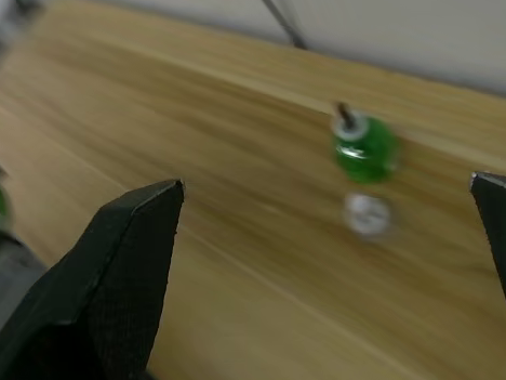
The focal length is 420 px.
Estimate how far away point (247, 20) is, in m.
0.467
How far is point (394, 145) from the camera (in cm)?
30.2
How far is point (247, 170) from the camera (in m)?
0.354
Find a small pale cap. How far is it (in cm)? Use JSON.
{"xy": [365, 213], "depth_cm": 29.0}
